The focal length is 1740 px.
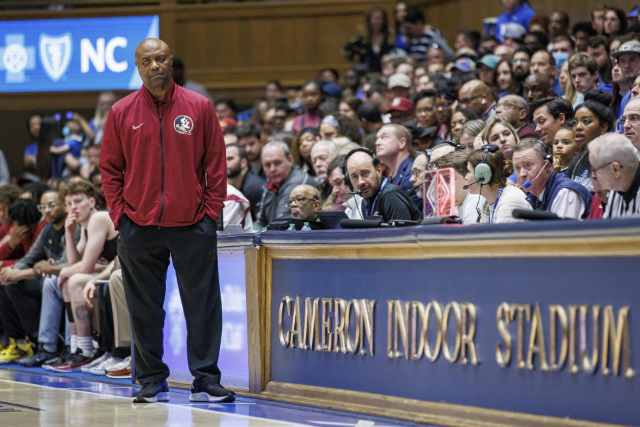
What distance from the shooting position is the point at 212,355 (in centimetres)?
1042

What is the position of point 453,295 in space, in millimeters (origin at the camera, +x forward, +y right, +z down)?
(8500, 653, 399)

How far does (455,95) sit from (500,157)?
22.9 ft

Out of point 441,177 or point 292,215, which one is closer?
point 441,177

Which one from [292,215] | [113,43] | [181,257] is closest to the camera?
[181,257]

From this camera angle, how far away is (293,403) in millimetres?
10266

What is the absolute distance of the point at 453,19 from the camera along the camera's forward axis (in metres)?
30.4

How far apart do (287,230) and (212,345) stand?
1.07 meters

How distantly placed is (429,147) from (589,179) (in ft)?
16.6

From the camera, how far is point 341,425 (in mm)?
8594

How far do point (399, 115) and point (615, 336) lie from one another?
424 inches

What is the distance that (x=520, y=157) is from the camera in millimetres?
10812

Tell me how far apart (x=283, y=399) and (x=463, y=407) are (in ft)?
7.41

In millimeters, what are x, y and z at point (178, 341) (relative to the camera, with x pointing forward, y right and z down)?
(12320, -1003, 909)

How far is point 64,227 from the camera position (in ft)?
56.5

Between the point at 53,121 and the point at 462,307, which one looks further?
the point at 53,121

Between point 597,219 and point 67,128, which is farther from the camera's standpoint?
point 67,128

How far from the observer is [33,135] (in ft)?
90.4

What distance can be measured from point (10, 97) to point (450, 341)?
20.4 metres

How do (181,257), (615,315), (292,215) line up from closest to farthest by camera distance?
(615,315) < (181,257) < (292,215)

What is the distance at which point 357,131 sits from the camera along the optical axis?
18.1m

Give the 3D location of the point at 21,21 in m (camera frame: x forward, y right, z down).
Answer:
(22.14, -3.80, -2.44)

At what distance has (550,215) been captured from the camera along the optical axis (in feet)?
26.3
